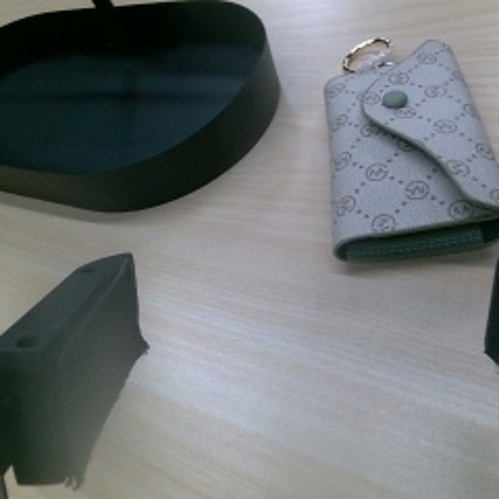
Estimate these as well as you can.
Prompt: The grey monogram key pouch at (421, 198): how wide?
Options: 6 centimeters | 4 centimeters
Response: 6 centimeters

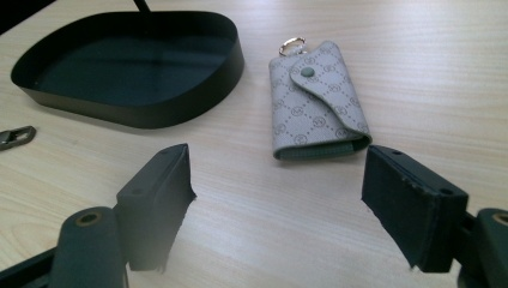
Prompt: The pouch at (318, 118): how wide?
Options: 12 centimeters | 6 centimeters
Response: 6 centimeters

